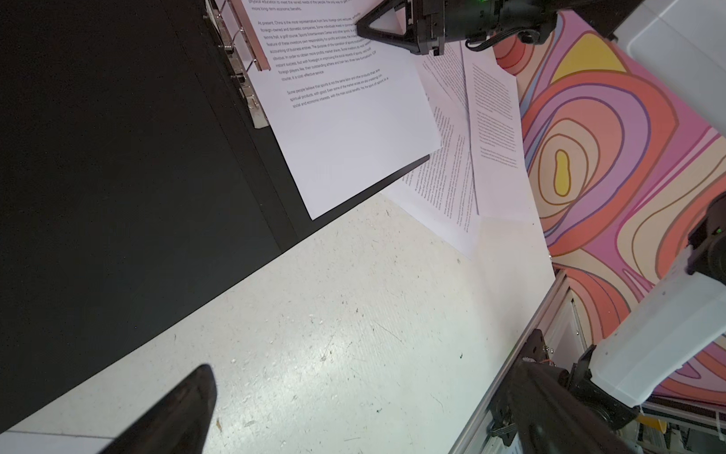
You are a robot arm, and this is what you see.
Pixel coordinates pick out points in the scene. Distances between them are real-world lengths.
Q1. How far would I have to move to get from point column 650, row 96 to point column 216, row 181 in a straight line? A rough figure will do.
A1. It comes to 691 mm.

Q2. Point column 471, row 191 or point column 216, row 181: which one is farther away from the camera?
A2. Point column 471, row 191 is farther.

Q3. Check which of point column 334, row 231 and point column 614, row 71 is farther from the camera.
A3. Point column 614, row 71 lies farther out.

